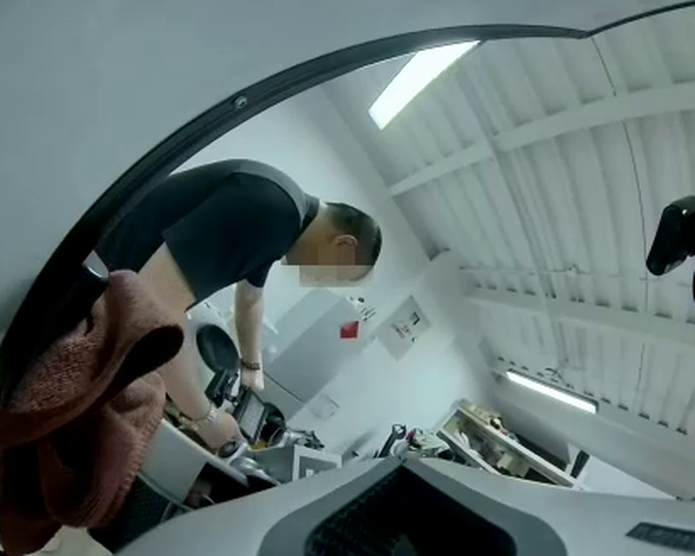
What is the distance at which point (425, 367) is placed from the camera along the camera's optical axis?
2955 mm

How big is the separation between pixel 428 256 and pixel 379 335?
118.4 cm

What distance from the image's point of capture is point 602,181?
1078mm

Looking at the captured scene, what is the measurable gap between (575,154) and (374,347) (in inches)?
95.63

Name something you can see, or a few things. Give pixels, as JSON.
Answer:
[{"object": "cloth", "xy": [80, 408]}]

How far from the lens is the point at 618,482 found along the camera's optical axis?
2.264 m

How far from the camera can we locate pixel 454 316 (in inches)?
120.66

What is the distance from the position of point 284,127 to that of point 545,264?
8.965 feet

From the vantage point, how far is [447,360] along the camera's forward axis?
3101 millimetres

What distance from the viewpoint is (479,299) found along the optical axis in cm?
274.7

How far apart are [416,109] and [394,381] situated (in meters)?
2.812

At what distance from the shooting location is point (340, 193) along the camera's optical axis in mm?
2664

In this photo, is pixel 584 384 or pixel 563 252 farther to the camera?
pixel 584 384

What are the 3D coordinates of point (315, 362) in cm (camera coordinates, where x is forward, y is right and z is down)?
(204.1, -27.9, 68.2)

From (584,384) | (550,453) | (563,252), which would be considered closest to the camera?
(563,252)

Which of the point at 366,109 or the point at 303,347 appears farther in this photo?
the point at 366,109

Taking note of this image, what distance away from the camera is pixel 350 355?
2145 mm

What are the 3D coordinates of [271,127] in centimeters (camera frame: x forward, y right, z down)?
(239.0, -75.7, -144.3)
